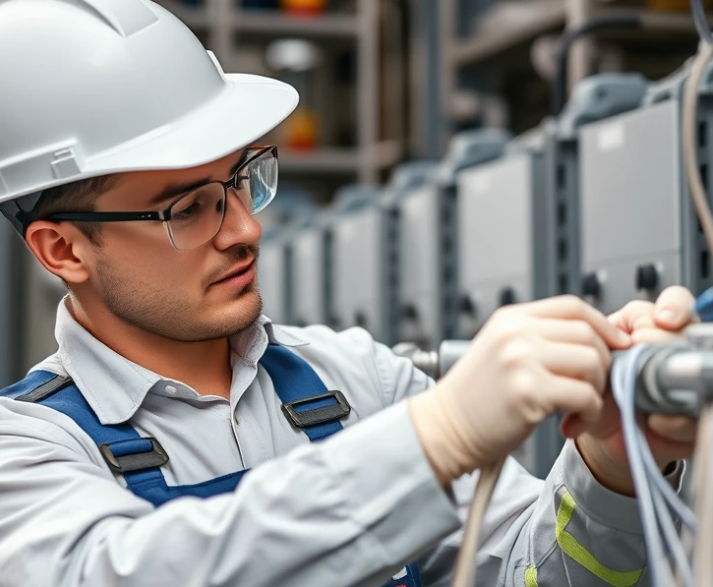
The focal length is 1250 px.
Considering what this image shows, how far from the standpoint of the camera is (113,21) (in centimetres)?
111

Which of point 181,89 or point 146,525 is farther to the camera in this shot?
point 181,89

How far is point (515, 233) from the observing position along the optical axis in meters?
1.89

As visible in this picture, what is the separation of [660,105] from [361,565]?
33.9 inches

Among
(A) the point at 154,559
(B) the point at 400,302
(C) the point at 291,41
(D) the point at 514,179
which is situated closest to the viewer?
(A) the point at 154,559

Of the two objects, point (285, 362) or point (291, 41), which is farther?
point (291, 41)

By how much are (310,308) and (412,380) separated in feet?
5.80

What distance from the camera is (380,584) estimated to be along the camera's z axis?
0.84 meters

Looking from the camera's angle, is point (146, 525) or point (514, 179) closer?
point (146, 525)

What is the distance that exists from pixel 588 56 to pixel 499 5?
0.65 metres

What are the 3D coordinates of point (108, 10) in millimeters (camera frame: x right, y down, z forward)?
(-219, -250, 1118)

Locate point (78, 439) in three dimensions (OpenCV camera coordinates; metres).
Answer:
(-0.23, 0.12, 1.02)

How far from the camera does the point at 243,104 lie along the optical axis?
1.14 metres

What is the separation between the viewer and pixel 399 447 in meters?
0.79

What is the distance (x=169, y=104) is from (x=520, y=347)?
488 millimetres

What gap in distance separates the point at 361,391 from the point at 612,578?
32cm

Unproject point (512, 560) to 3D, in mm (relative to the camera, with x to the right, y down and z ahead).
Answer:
(135, 232, 1076)

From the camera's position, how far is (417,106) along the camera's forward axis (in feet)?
17.5

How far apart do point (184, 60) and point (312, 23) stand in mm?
3479

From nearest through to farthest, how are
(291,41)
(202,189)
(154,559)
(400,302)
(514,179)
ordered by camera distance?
1. (154,559)
2. (202,189)
3. (514,179)
4. (400,302)
5. (291,41)

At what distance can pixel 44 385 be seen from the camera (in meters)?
1.09

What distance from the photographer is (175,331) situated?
110 centimetres

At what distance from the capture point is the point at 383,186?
15.4 ft
